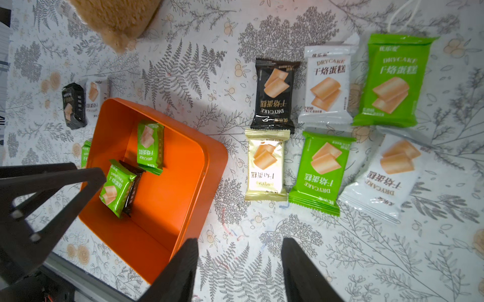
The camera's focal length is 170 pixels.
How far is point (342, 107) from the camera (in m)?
0.178
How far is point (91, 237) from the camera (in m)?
0.340
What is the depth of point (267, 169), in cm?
20.4
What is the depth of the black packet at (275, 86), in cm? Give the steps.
True size ≈ 7.9 cm
Edge pixels: (272, 129), (278, 61)
Apparent size = √((278 − 272)² + (129 − 61)²) = 68 px
Distance = focal length × true size / apparent size = 170 × 7.9 / 68 = 19.8 cm
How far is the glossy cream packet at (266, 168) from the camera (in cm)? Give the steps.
True size ≈ 7.9 cm
Edge pixels: (266, 199), (267, 130)
Apparent size = √((267 − 266)² + (199 − 130)²) = 69 px
Distance = focal length × true size / apparent size = 170 × 7.9 / 69 = 19.5 cm
